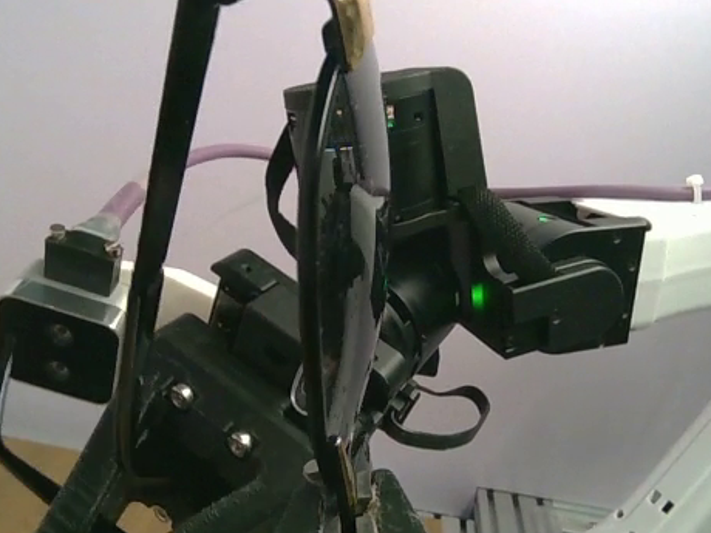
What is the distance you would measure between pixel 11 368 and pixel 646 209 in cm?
27.5

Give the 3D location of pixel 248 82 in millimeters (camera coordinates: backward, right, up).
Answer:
(-640, -112, 191)

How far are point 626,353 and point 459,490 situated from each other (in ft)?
0.83

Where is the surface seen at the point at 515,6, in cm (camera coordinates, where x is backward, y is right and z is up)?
(-58.4, 15.1, 24.6)

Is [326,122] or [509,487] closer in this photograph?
[326,122]

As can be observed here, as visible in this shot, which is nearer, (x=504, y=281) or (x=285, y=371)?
(x=285, y=371)

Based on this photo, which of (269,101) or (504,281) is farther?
(269,101)

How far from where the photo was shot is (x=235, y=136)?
0.66 m

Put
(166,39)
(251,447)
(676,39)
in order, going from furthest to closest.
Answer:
(166,39) > (676,39) > (251,447)

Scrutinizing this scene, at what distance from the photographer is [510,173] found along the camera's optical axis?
24.57 inches

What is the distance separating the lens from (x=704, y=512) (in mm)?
368

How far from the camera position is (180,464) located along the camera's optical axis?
7.01 inches

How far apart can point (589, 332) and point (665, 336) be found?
0.47 meters

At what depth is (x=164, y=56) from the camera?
64.4 cm

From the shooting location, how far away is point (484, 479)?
2.357ft

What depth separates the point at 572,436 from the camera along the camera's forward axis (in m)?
0.69

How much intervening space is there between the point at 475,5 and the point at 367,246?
561 millimetres

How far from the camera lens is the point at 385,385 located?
0.17 meters

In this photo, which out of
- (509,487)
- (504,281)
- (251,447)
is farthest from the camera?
(509,487)

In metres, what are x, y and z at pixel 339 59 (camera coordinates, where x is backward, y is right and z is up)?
(-0.082, -0.002, 0.028)

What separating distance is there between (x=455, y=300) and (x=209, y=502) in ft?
0.43

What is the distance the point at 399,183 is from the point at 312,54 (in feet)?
1.46

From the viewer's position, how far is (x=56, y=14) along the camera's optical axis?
0.65m
